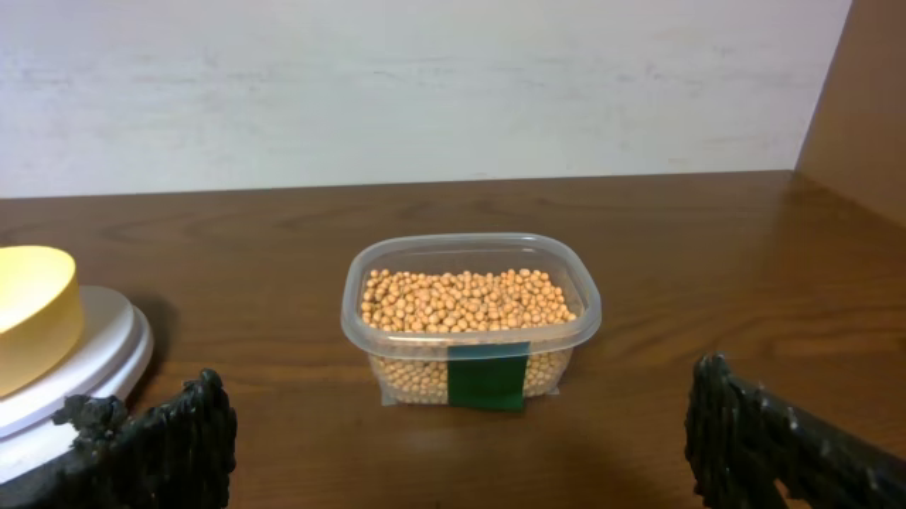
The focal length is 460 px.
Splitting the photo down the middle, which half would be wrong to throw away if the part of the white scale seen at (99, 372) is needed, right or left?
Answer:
left
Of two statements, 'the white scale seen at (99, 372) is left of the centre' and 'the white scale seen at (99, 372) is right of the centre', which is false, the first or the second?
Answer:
the second
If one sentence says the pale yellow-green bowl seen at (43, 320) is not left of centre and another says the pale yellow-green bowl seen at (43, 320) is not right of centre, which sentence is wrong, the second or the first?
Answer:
the first
